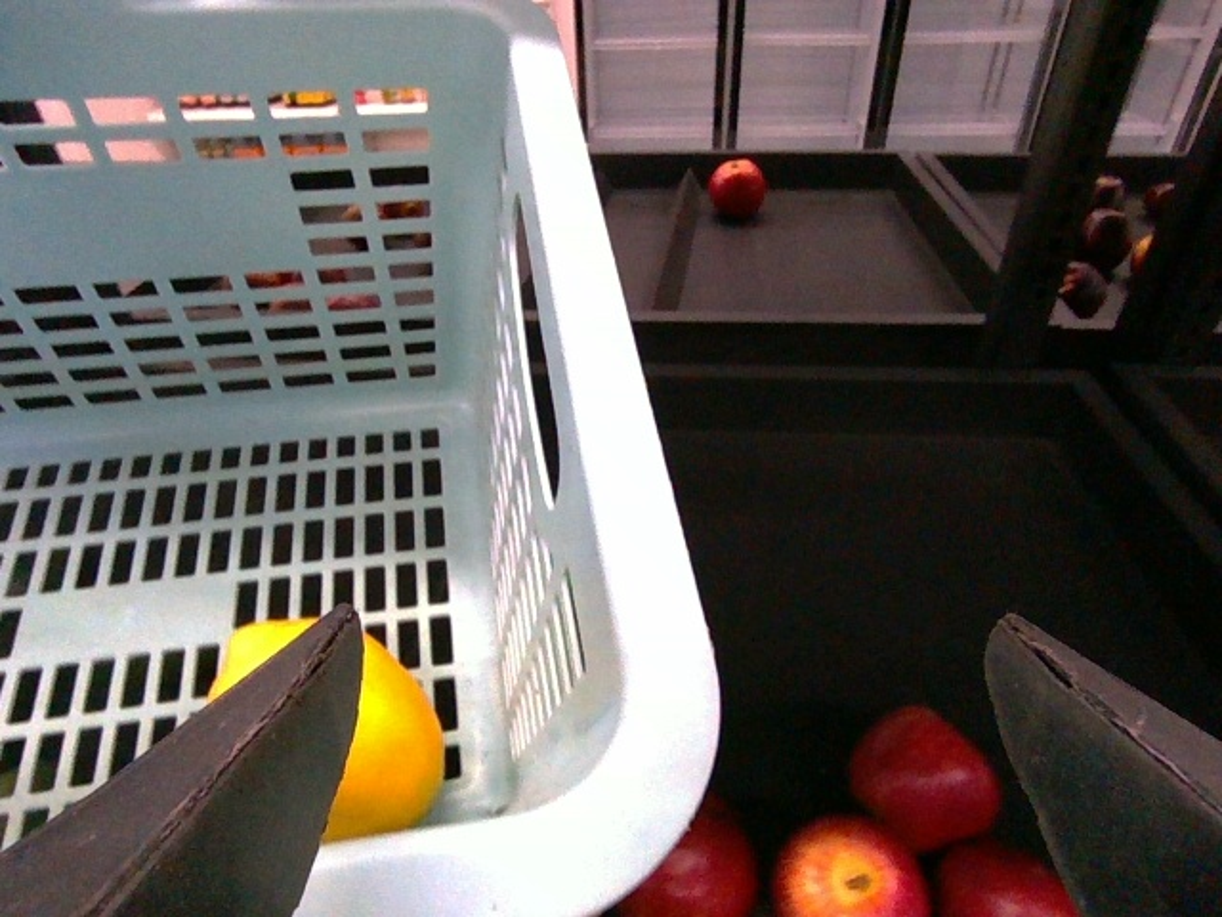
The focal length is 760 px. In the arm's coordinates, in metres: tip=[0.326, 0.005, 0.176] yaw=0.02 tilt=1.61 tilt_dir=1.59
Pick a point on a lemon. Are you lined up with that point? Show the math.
Lemon: at (388, 791)
Where the gripper would land, going straight down: (669, 821)
Offset right in the image: about -0.082 m
Offset up in the image: about 0.085 m
Image right, in the arm's axes = (cos(yaw), sin(yaw)) = (cos(0.02), sin(0.02)) = (1.000, 0.020)
Image up, in the arm's axes = (-sin(yaw), cos(yaw)) = (-0.020, 1.000)
Move = offset right * image right + offset up * image up = -0.082 * (1.000, 0.020) + 0.085 * (-0.020, 1.000) = (-0.084, 0.083) m
Target = tip + move = (0.326, 0.005) + (-0.084, 0.083) = (0.242, 0.088) m
Length of the move = sqrt((-0.084)^2 + 0.083^2) = 0.118 m
Lined up (within 0.02 m)? 0.118 >= 0.02, so no
